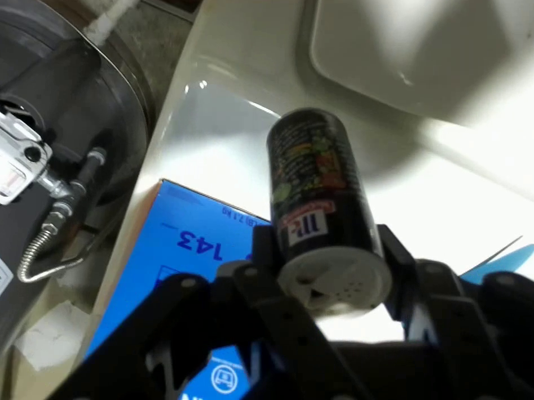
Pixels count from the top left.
The breadth of the can is about four centimetres.
